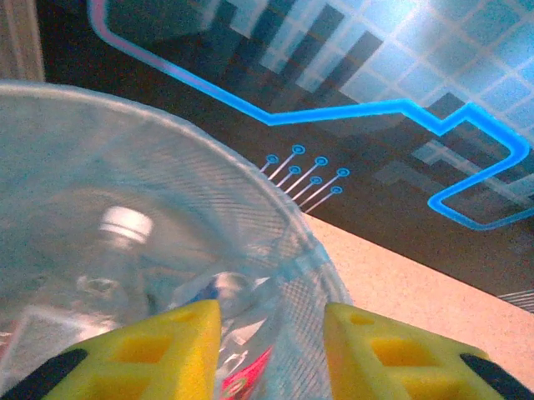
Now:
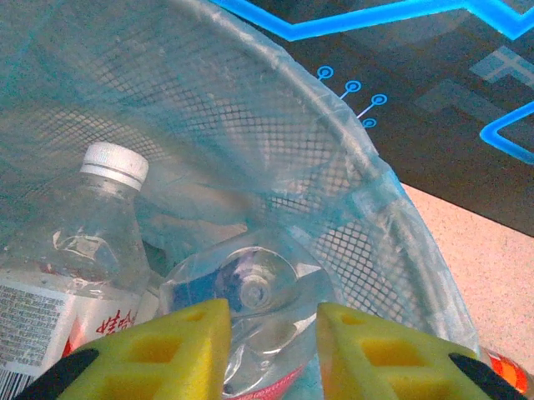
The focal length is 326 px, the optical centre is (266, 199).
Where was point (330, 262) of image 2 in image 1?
[285, 306]
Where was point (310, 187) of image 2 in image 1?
[271, 251]
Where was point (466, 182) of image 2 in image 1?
[423, 242]
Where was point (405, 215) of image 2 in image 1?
[330, 274]
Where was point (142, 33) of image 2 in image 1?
[164, 150]
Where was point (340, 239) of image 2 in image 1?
[291, 289]
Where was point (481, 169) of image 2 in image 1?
[433, 232]
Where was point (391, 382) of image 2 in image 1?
on the gripper
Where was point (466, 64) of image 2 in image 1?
[408, 150]
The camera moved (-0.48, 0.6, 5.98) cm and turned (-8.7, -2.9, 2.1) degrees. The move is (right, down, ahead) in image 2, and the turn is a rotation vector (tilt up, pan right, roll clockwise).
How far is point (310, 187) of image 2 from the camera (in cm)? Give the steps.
Match in image 1: (271, 251)
Lens distortion: small
Corrected for the turn = (271, 251) rotated by (8.7, 2.9, -2.1) degrees = (288, 201)
Disparity in x = 288 - 310 = -22 px
Pixels from centre = 288 - 266 = 22 px
Depth = (focal length * move right - pixels from centre * move ahead) / disparity = (326 * (-0.48) - 22 * 5.98) / (-22) = (-156.48 - 131.56) / (-22) = -288.04 / (-22) = 13.1 cm
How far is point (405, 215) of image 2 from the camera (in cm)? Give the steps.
Match in image 1: (330, 274)
Lens distortion: small
Corrected for the turn = (330, 274) rotated by (8.7, 2.9, -2.1) degrees = (347, 221)
Disparity in x = 347 - 405 = -58 px
Pixels from centre = 347 - 266 = 81 px
Depth = (focal length * move right - pixels from centre * move ahead) / disparity = (326 * (-0.48) - 81 * 5.98) / (-58) = (-156.48 - 484.38) / (-58) = -640.86 / (-58) = 11.0 cm
